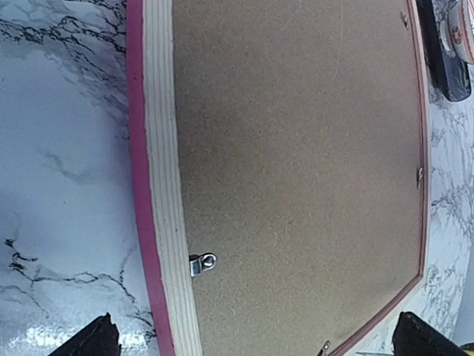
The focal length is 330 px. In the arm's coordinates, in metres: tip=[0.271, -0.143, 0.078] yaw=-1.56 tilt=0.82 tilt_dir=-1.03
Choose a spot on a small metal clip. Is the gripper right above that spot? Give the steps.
Small metal clip: pixel (201, 263)
Where the gripper would land: (168, 286)
Gap right in the image ≈ 0.020 m
Gap up in the image ≈ 0.006 m
Image right, in the arm's axes = (cos(yaw), sin(yaw)) = (cos(-1.56), sin(-1.56)) = (0.011, -1.000)
Image up, in the arm's axes = (-sin(yaw), cos(yaw)) = (1.000, 0.011)
Move = gap right × image right + gap up × image up = 0.020 × (0.011, -1.000) + 0.006 × (1.000, 0.011) = (0.006, -0.020) m
Goal = tip + move = (0.271, -0.143) + (0.006, -0.020) = (0.277, -0.163) m
Length of the move = √(0.006² + (-0.020)²) = 0.021 m
Lined up (within 0.02 m)? 0.021 ≥ 0.02, so no
